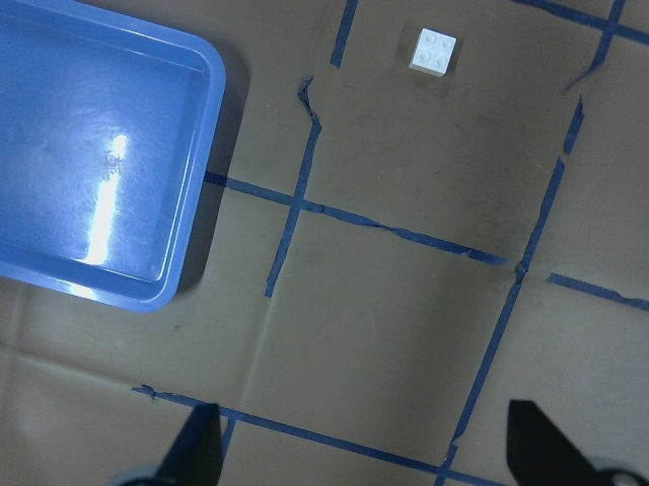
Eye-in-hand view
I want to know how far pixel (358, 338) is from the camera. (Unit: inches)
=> 19.3 inches
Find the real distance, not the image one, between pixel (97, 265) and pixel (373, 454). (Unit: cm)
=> 35.6 centimeters
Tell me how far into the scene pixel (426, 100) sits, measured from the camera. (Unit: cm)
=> 45.0 centimeters
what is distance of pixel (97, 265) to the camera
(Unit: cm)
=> 48.0 centimeters
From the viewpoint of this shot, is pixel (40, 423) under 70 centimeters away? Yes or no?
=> yes
